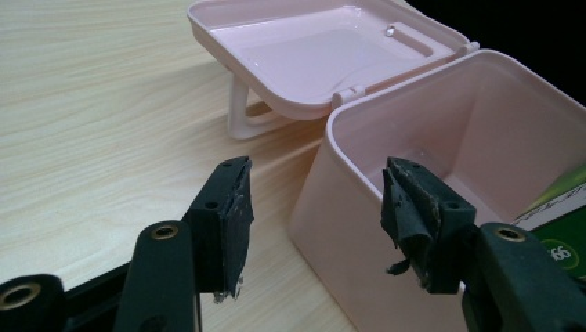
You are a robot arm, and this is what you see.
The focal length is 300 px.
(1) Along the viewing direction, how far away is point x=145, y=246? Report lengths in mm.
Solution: around 64 mm
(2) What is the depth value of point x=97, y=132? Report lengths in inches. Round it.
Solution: around 11 in
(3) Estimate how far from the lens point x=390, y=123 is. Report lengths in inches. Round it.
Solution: around 9 in
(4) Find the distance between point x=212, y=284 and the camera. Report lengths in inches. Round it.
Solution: around 3 in
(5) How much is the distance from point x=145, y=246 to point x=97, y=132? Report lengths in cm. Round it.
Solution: around 26 cm
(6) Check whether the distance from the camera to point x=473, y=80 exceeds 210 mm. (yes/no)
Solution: yes
